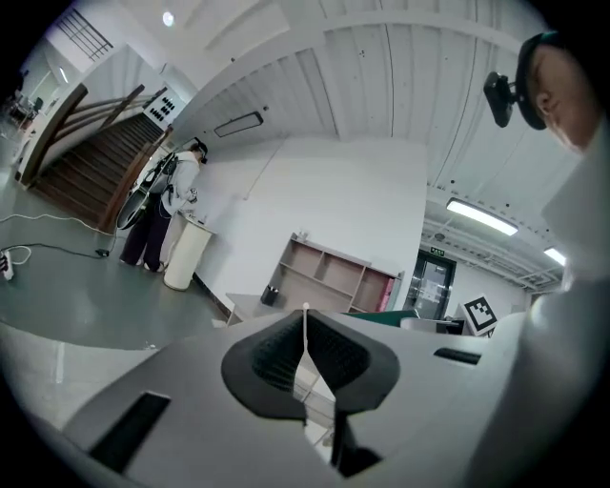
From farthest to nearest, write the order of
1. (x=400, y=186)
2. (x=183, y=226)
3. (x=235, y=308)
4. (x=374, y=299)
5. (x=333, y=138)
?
(x=333, y=138) > (x=183, y=226) > (x=400, y=186) > (x=374, y=299) > (x=235, y=308)

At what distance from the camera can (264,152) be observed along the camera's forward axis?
2137 mm

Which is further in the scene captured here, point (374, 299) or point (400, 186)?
point (400, 186)

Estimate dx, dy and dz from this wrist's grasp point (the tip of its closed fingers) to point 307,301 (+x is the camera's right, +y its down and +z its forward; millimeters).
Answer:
(15, 419, 982)

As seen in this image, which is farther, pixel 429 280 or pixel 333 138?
pixel 429 280

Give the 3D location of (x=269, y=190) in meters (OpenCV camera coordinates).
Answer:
(-0.440, -0.653, 1.714)

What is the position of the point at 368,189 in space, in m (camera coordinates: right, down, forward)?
(0.602, -0.501, 1.247)

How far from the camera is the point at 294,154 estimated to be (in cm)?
181.6

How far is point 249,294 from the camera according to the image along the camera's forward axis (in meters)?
1.306

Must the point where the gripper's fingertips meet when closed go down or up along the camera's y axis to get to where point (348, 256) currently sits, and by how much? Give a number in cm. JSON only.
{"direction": "down", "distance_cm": 6.3}

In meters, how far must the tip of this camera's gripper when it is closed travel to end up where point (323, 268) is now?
1.053

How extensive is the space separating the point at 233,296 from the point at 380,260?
3.546 ft

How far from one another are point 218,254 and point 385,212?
1895 mm

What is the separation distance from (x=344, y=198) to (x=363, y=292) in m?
0.842

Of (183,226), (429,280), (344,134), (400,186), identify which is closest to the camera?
(400,186)

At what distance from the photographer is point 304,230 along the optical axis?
1216 mm

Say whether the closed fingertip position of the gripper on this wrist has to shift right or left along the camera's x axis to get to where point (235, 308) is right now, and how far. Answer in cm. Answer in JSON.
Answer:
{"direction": "left", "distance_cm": 43.8}

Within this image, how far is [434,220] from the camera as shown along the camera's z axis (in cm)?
213.3

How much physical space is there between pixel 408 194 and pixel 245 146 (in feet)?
9.952

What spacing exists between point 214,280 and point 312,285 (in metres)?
1.211

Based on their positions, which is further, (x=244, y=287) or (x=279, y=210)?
(x=279, y=210)

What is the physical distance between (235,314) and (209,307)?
2.541 ft

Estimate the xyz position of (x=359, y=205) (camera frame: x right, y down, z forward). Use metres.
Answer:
(0.495, -0.331, 1.221)

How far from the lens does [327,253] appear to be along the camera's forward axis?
3.465 feet

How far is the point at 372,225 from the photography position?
3.684ft

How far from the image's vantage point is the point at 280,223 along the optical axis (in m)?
1.459

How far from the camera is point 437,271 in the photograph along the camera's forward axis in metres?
2.740
